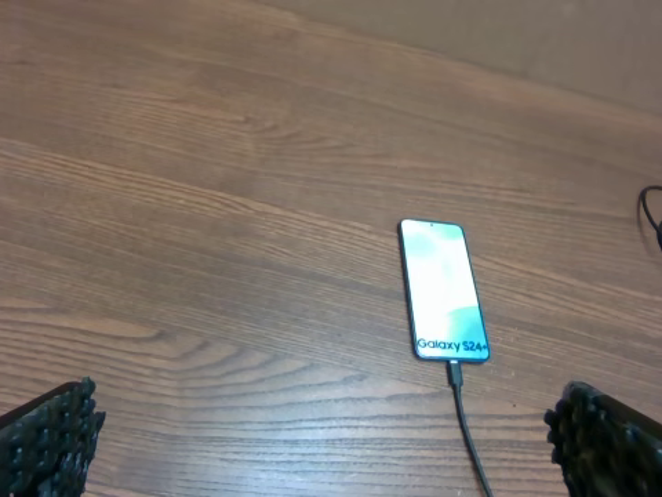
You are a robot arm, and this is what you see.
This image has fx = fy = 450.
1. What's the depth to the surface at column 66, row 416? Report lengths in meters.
0.080 m
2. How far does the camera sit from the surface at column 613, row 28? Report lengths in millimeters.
664 mm
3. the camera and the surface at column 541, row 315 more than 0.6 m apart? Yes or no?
no
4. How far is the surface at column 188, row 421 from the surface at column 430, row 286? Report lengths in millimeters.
260 mm
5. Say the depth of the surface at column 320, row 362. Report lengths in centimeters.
39.6 cm
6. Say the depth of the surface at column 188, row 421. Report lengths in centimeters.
34.5 cm
